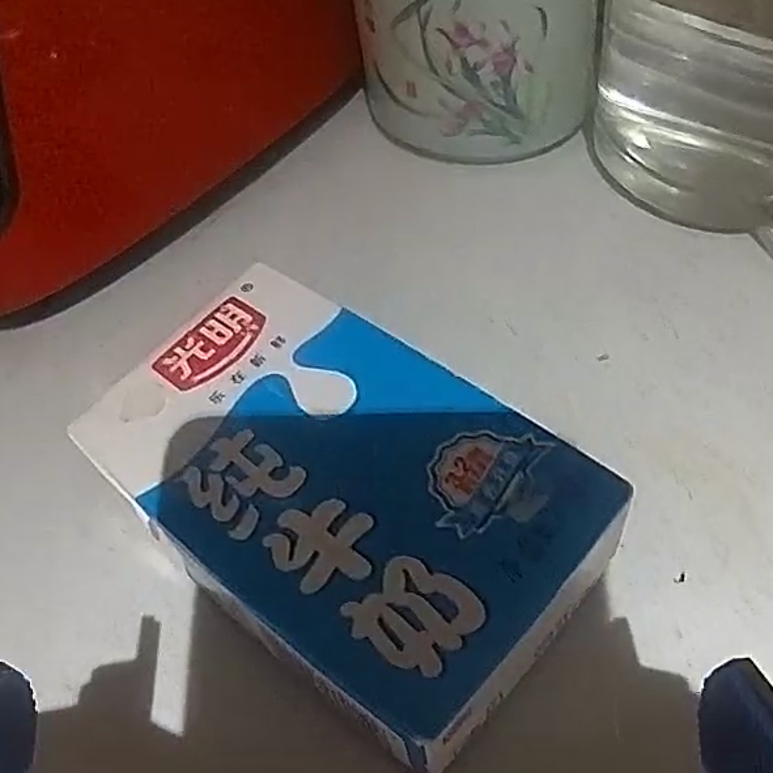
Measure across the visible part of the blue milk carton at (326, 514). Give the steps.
Physical size ≈ 6.4 cm
Opposite edges: (239, 618), (449, 371)
Size in the image = √((449 - 239)² + (618 - 371)²) = 324 px
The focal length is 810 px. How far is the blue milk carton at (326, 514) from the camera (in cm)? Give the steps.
Depth = focal length · physical size / size in the image = 810 · 6.4 / 324 = 16.0 cm
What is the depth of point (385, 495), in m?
0.149
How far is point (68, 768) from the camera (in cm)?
16.5
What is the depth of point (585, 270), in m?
0.234
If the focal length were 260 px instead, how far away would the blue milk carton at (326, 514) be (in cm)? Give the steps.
Depth = focal length · physical size / size in the image = 260 · 6.4 / 324 = 5.1 cm
